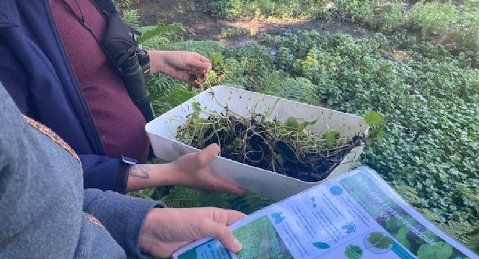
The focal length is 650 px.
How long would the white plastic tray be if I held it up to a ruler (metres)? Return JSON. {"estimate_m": 0.41}
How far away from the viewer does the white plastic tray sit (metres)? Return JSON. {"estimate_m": 1.32}
